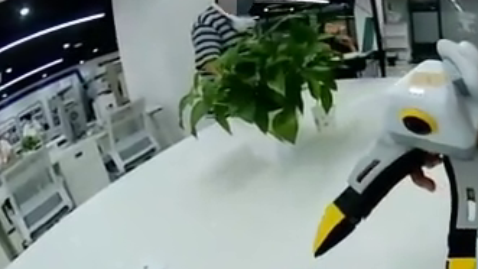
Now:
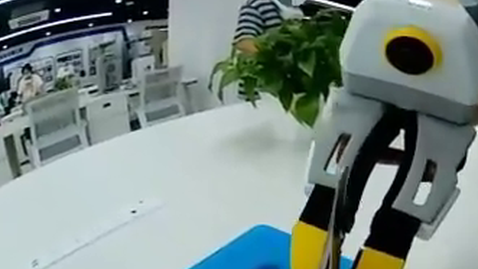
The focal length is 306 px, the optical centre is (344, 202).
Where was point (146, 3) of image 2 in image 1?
[94, 41]
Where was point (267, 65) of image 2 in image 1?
[235, 89]
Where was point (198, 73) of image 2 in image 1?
[161, 100]
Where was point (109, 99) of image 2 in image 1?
[79, 148]
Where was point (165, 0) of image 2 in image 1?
[112, 34]
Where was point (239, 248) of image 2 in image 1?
out of view
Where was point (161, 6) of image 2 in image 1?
[109, 40]
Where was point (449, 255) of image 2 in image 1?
hidden
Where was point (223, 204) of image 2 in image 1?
[229, 250]
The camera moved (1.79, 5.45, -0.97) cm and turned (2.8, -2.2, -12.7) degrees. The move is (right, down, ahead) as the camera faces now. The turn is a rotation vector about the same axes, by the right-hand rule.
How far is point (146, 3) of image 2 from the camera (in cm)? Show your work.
In image 1: (94, 41)
Lens distortion: too large to triangulate
Depth ≈ 349.8 cm
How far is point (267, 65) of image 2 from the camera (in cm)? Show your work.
In image 1: (235, 89)
Lens distortion: too large to triangulate
Depth ≈ 62.9 cm
